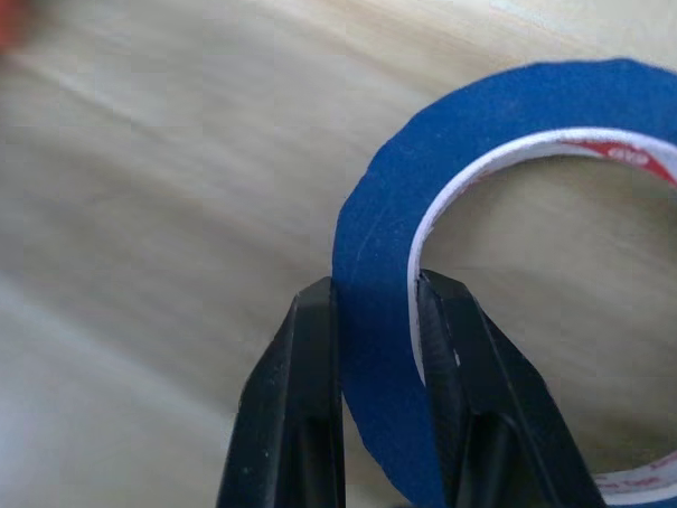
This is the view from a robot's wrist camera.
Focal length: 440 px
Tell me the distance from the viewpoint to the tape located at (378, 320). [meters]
approximately 0.095 meters

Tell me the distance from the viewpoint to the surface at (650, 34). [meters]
approximately 0.116 meters

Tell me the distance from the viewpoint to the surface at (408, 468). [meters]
approximately 0.091 meters

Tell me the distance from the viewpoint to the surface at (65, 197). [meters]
approximately 0.123 meters

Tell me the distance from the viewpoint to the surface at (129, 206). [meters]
approximately 0.121 meters

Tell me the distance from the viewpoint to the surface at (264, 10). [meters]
approximately 0.127 meters

